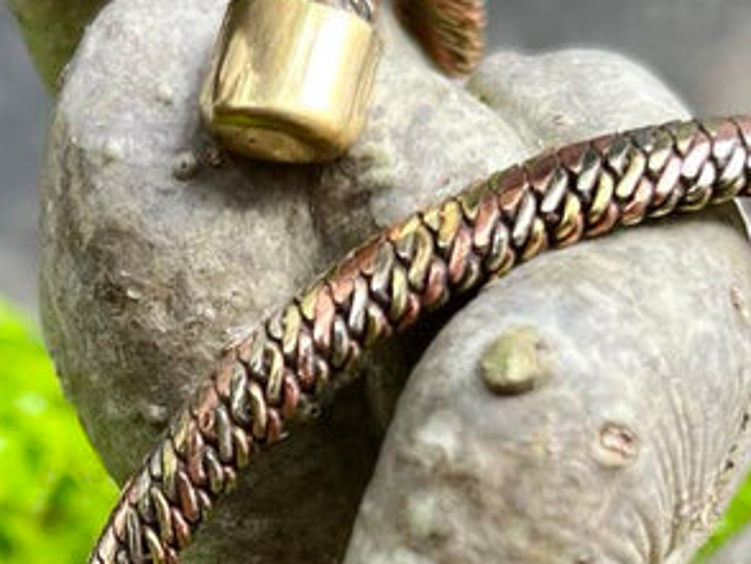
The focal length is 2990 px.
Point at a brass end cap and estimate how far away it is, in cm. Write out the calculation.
Location: (289, 80)
Opposite edges: (231, 149), (348, 11)
Size in pixels = √((348 - 231)² + (149 - 11)²) = 181 px
Physical size ≈ 1.1 cm
Depth = focal length · physical size / size in pixels = 2990 · 1.1 / 181 = 18.2 cm
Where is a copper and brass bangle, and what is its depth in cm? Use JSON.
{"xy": [425, 292], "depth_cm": 17.5}
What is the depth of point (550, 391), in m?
0.17
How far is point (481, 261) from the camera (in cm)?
17.5
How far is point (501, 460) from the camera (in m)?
0.17
